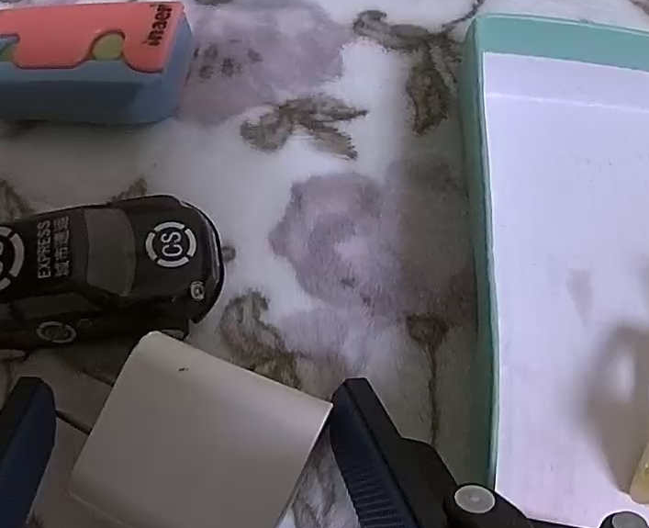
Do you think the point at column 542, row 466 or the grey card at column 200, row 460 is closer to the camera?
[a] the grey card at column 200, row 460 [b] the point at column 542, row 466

[a]

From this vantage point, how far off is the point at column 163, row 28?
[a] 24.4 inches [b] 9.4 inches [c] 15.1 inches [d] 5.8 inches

[d]

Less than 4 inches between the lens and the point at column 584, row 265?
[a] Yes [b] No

[b]

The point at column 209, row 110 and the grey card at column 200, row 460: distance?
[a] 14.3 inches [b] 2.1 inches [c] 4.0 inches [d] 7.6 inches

[c]

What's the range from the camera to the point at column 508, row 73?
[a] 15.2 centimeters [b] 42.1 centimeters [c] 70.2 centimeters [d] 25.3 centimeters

[a]

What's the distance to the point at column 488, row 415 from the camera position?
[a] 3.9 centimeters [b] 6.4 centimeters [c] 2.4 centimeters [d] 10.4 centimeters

[d]

